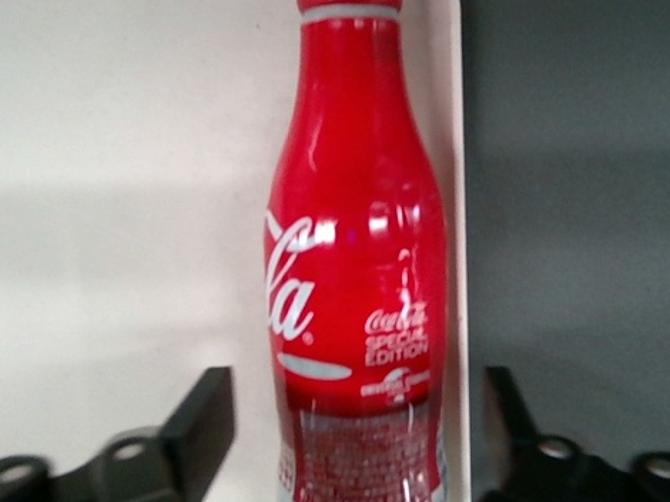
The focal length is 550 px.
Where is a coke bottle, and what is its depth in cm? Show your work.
Location: (355, 226)
Edges: (265, 236), (445, 236)
Span in pixels = 445 - 265 = 180 px
Physical span: about 5.0 cm
Depth = focal length * physical span / span in pixels = 550 * 5.0 / 180 = 15.3 cm
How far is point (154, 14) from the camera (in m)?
0.184
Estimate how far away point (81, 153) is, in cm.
18.8
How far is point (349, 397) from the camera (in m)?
0.142
